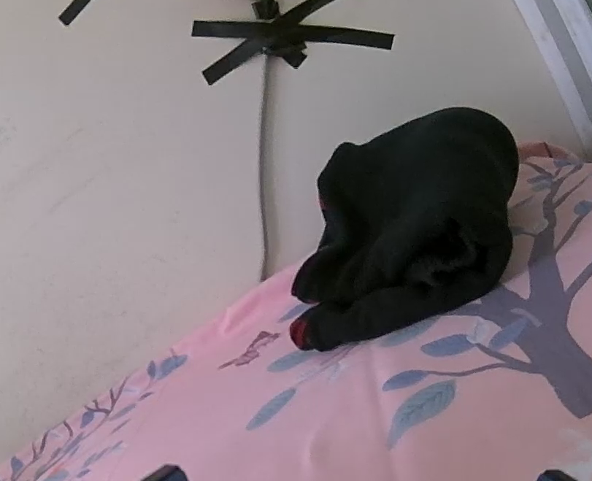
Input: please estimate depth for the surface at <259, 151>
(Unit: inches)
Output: 23.0 inches
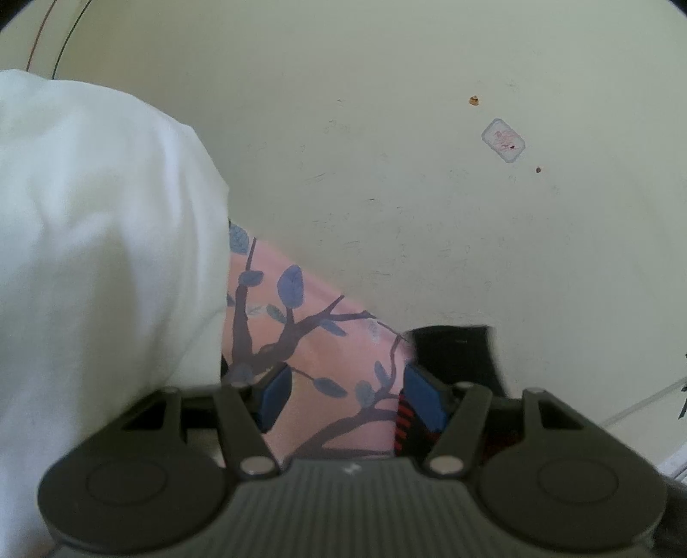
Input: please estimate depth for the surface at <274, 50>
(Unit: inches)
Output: 8.4 inches
